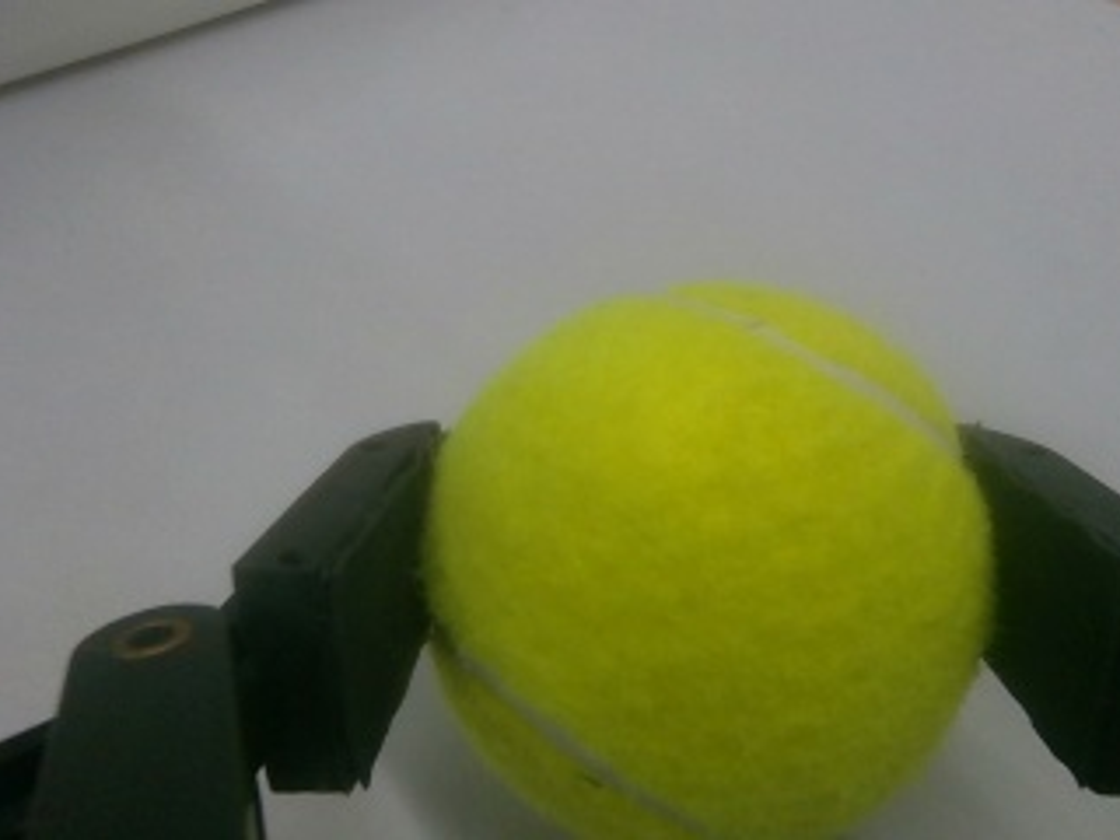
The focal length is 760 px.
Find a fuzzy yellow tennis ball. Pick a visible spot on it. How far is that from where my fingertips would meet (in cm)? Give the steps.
Where the fingertips would meet: pixel (685, 463), depth ≈ 11.2 cm
Fuzzy yellow tennis ball: pixel (705, 537), depth ≈ 6.6 cm
Forward = object depth - fingertip depth = 6.6 - 11.2 = -4.6 cm
Right of the fingertips ≈ -0.2 cm
Down from the fingertips ≈ 0.4 cm
Distance = √(forward² + right² + down²) = √((-4.6)² + (-0.2)² + 0.4²) = 4.6 cm
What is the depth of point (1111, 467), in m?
0.148
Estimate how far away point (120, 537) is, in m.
0.133
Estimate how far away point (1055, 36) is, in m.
0.249
